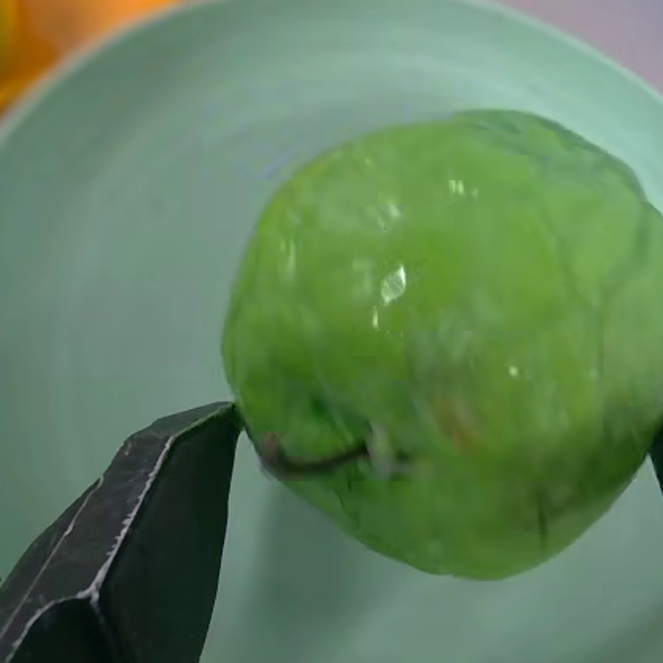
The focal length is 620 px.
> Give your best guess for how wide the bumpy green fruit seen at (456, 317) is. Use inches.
Approximately 2.4 inches.
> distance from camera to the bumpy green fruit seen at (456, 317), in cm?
Approximately 7.3 centimeters.
